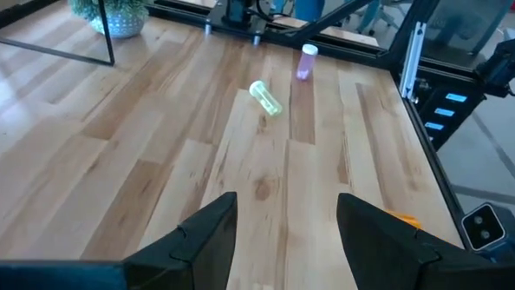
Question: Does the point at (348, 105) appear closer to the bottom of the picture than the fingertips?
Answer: No.

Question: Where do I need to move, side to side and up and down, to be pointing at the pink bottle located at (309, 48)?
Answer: Approximately 0.063 meters right and 0.068 meters up.

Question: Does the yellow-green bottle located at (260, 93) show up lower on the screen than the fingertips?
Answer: No.

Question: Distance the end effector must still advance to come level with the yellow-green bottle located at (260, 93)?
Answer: 0.363 meters in the pointing direction.

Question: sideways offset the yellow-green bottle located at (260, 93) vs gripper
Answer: Best guess: 0.022 meters left.

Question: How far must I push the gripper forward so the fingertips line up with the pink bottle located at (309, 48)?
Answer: 0.437 meters in the pointing direction.

